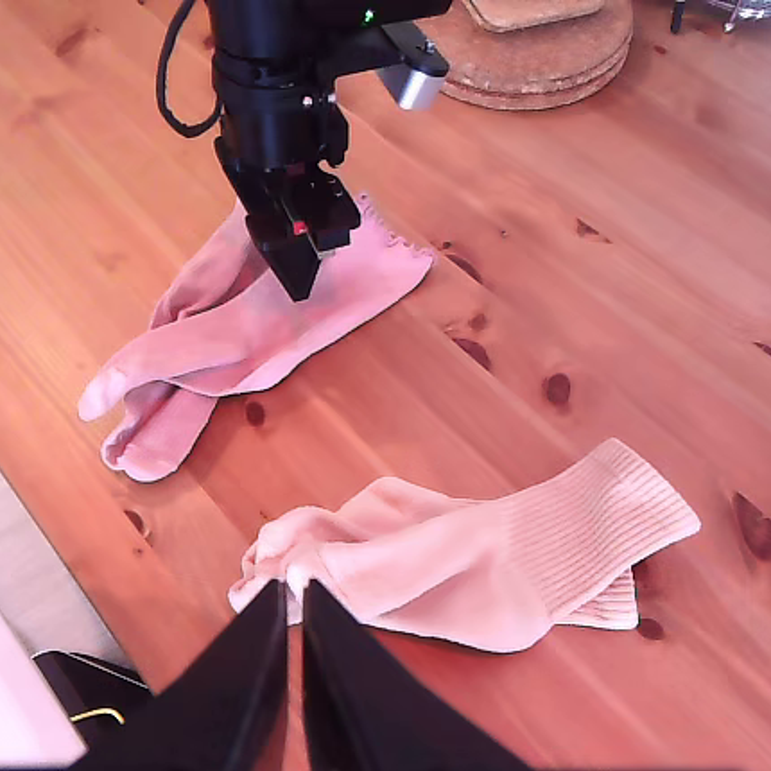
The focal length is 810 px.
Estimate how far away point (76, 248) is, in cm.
56.9
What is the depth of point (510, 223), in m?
0.565
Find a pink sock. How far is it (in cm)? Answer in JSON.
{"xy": [481, 574], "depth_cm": 40.6}
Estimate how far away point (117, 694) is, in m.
1.030
